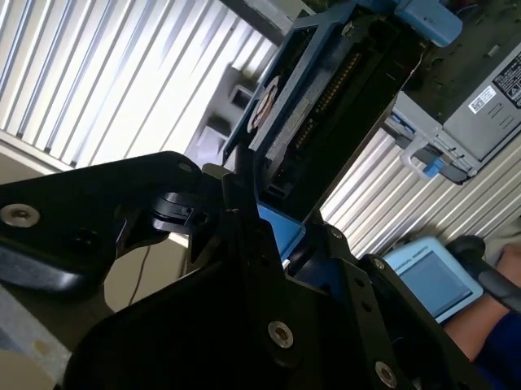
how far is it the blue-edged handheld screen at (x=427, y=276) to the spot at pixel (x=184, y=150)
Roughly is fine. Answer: ~486 millimeters.
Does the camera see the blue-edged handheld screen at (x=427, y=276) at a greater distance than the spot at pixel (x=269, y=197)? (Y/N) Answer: Y.
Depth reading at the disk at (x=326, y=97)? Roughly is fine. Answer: ~127 millimeters.
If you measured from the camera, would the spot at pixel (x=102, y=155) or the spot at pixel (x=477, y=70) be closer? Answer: The spot at pixel (x=477, y=70).
